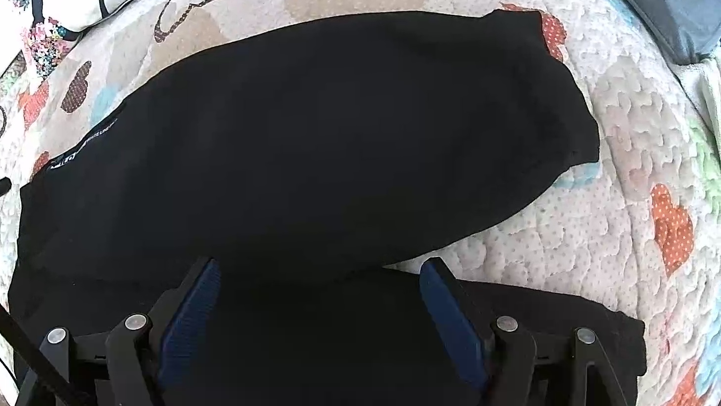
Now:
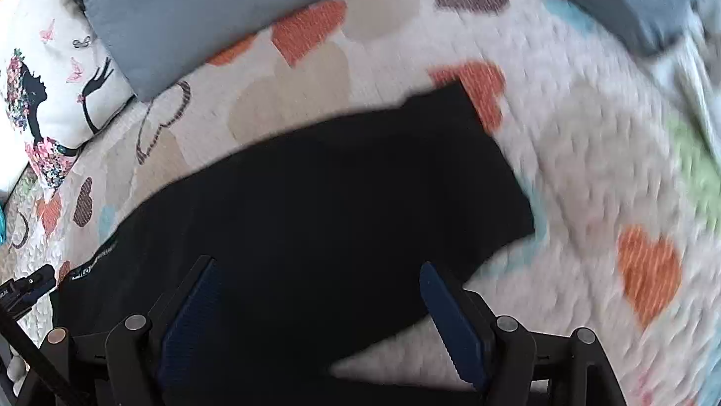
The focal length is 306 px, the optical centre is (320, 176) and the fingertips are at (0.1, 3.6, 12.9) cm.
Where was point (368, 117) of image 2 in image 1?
[448, 18]
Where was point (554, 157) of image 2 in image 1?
[605, 106]
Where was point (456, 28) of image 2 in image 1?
out of view
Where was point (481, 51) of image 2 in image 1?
[546, 5]
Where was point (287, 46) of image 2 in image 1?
out of view
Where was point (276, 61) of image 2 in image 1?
out of view
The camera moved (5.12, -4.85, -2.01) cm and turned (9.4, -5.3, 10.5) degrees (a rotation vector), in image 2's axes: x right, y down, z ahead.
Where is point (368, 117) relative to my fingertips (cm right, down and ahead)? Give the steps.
In image 1: (448, 18)
Lens distortion: too large to triangulate
Depth by eye ≈ 19.1 cm
Right of the camera ≈ 3.1 cm
Down from the camera ≈ -3.8 cm
From the fingertips = (right, down, depth) − fingertips = (3.1, -3.8, 19.1) − (0.1, 3.6, 12.9) = (3.0, -7.4, 6.2) cm
Would closing now pinch that exact spot? no
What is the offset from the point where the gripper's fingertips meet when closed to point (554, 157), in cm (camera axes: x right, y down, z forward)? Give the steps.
In image 1: (605, 106)
Lens distortion: too large to triangulate
Depth by eye ≈ 14.0 cm
Right of the camera ≈ 13.7 cm
Down from the camera ≈ -1.1 cm
From the fingertips = (right, down, depth) − fingertips = (13.7, -1.1, 14.0) − (0.1, 3.6, 12.9) = (13.6, -4.7, 1.1) cm
Would closing now pinch that exact spot? no
